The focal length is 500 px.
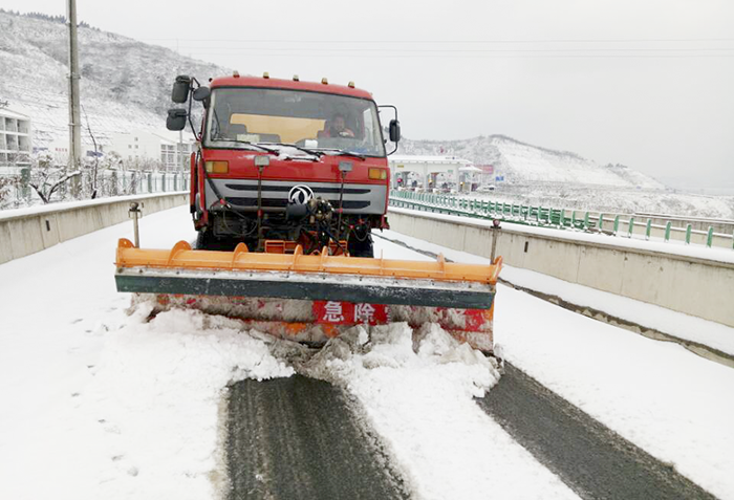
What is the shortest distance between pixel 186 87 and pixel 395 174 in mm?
65272

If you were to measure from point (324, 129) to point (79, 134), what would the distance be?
40.1 feet

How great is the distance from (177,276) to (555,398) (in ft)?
10.4

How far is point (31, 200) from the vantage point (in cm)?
1355

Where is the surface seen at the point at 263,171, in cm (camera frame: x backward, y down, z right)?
(-516, -81, -107)

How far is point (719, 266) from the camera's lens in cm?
492

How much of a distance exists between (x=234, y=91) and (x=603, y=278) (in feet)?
17.0

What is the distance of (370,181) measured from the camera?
5531mm

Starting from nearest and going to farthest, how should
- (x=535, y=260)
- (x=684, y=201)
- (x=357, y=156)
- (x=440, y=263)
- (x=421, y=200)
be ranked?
(x=440, y=263) → (x=357, y=156) → (x=535, y=260) → (x=421, y=200) → (x=684, y=201)

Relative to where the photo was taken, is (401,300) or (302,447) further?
(401,300)

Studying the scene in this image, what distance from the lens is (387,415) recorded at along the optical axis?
3436mm

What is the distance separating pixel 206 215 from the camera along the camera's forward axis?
5.29 m

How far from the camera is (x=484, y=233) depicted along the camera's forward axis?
10.5 meters

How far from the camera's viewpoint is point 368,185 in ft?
18.2

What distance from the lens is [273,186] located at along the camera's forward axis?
520 centimetres

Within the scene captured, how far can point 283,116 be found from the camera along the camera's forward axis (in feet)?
18.9

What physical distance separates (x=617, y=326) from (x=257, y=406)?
4.55 meters

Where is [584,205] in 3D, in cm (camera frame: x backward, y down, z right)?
(-5259, -465, 2298)

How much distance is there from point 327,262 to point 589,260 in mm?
4378

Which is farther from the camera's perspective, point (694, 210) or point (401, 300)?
point (694, 210)

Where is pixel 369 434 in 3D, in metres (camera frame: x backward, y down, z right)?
(-3.19, 1.18, 0.02)

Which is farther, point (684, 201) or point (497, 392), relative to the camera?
point (684, 201)

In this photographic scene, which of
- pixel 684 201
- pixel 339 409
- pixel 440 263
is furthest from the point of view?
pixel 684 201
